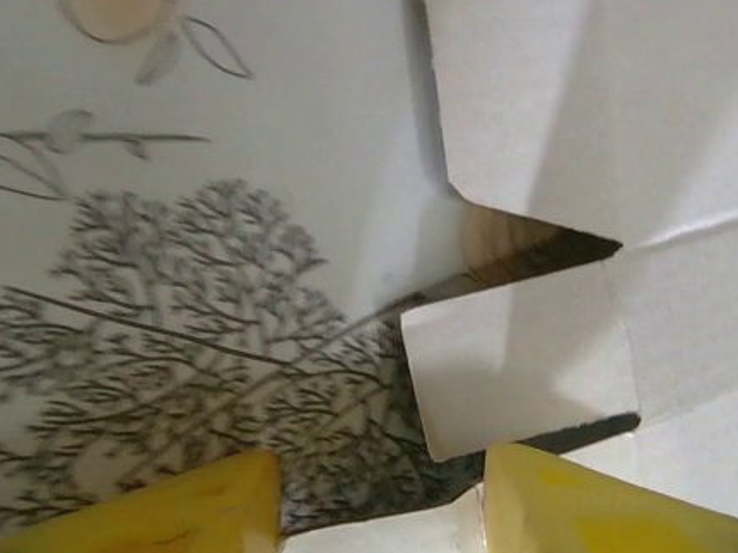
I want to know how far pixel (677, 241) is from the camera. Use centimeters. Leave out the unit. 11.7
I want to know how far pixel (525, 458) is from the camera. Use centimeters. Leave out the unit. 8.6
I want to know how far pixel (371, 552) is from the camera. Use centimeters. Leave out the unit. 10.7
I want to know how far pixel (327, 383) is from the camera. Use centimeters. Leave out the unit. 10.0
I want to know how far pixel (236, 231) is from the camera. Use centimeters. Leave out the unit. 9.0
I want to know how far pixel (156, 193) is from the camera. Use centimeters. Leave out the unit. 8.4
